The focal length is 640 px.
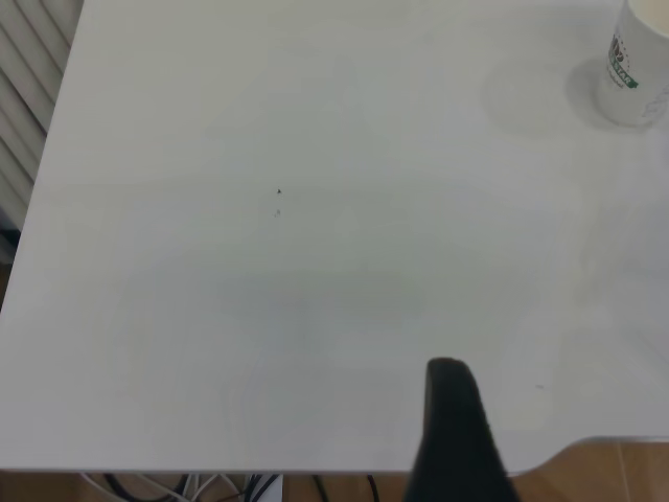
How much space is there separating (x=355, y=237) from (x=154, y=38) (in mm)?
285

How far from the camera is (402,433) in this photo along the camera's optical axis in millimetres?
97

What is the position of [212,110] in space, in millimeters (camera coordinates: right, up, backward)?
(-115, 132, -573)

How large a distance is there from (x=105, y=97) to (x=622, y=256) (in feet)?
1.516

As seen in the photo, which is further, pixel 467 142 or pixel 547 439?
pixel 467 142

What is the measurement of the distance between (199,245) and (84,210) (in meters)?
0.101

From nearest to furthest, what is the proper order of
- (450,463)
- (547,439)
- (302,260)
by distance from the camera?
(450,463) → (547,439) → (302,260)

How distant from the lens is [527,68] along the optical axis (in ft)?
1.956

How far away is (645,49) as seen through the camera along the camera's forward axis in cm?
48.4

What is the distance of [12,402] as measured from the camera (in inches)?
17.97

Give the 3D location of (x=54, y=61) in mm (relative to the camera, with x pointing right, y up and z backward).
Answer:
(-320, 221, -722)

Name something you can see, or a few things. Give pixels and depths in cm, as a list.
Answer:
- cup (637, 73): 50.8 cm

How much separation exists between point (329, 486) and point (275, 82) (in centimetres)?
62.6

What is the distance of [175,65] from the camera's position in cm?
59.6

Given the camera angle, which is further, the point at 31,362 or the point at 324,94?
the point at 324,94

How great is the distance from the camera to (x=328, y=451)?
0.444 metres

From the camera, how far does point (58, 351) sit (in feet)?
1.553

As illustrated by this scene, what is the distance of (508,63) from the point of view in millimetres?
599
